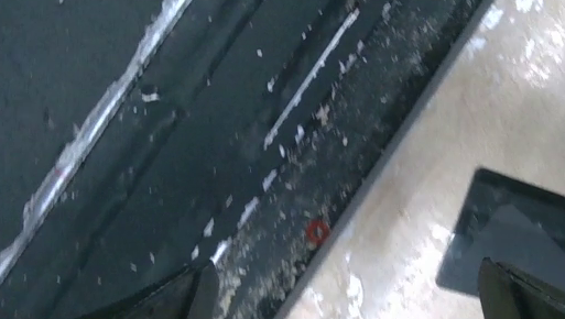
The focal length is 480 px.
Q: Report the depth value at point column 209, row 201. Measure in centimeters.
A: 18.3cm
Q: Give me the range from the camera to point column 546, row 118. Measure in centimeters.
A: 18.7cm
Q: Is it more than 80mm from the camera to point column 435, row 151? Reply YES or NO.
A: YES
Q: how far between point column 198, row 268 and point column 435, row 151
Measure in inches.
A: 4.1in
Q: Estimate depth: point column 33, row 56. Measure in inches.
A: 6.7in
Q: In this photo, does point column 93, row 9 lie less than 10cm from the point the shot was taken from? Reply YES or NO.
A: NO
